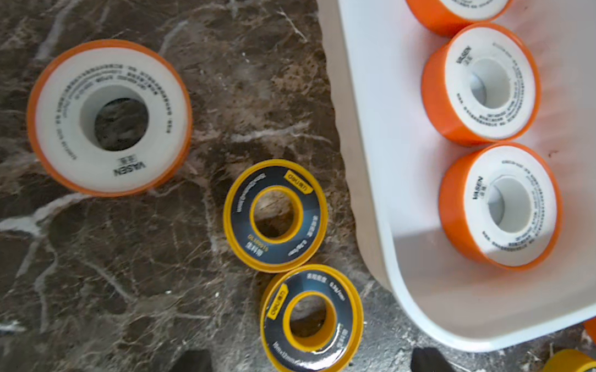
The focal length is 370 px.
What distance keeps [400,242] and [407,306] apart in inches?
2.87

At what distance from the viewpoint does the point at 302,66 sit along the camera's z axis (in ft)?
0.74

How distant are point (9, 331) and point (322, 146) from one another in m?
0.18

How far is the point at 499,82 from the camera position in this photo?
0.23 metres

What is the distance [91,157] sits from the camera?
17.7cm

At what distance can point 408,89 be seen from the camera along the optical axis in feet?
0.78

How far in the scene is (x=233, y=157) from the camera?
0.21 m

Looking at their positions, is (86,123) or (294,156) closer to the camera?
(86,123)

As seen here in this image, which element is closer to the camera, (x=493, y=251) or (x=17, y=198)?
(x=17, y=198)

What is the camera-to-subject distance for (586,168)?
21.7cm

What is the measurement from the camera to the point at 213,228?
0.21 metres

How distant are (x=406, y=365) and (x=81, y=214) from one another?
202 millimetres

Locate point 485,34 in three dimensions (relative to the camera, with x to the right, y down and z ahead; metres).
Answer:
(0.118, -0.089, 0.223)

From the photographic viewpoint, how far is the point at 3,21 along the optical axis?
0.627 feet

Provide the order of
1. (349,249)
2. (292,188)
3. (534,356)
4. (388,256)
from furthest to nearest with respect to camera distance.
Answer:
(534,356), (349,249), (292,188), (388,256)

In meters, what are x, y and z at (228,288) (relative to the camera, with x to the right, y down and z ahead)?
(-0.038, 0.052, 0.210)

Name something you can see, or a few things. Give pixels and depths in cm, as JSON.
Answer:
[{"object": "white storage box", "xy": [361, 100], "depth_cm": 16.2}]

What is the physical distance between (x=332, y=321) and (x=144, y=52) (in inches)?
6.48
